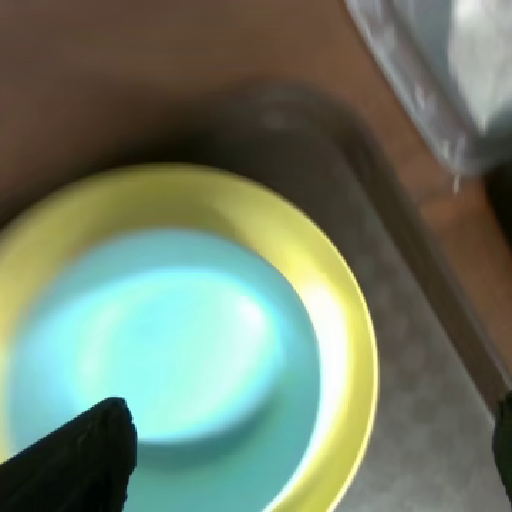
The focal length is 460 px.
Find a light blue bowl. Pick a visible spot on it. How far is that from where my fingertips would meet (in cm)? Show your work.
Where the fingertips would meet: pixel (302, 420), depth ≈ 9.5 cm
Light blue bowl: pixel (168, 326), depth ≈ 21.8 cm
Ahead = object depth − fingertip depth = 21.8 − 9.5 = 12.3 cm
Right of the fingertips ≈ -6.4 cm
Down from the fingertips ≈ -0.1 cm
Total distance = √(ahead² + right² + down²) = √(12.3² + (-6.4)² + (-0.1)²) = 13.9 cm
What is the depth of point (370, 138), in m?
0.253
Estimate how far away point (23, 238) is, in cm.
20.1
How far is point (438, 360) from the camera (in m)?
0.236
